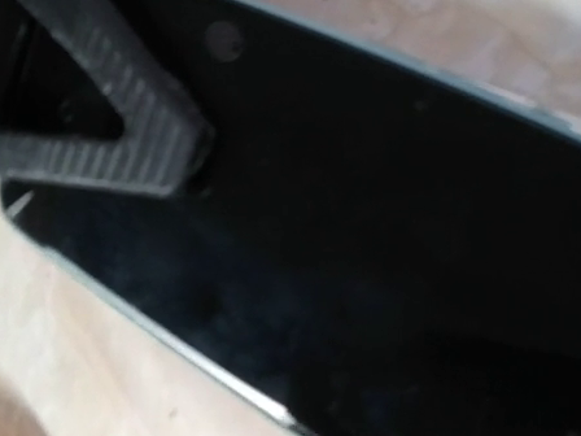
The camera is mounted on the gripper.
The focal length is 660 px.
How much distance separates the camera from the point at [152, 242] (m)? 0.133 metres.
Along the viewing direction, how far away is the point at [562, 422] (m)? 0.095 metres.
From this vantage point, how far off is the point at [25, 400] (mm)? 235 millimetres.
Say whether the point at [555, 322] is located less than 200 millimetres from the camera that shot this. Yes.
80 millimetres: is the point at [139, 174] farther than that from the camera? Yes.
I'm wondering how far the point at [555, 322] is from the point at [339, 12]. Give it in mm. 94 millimetres.
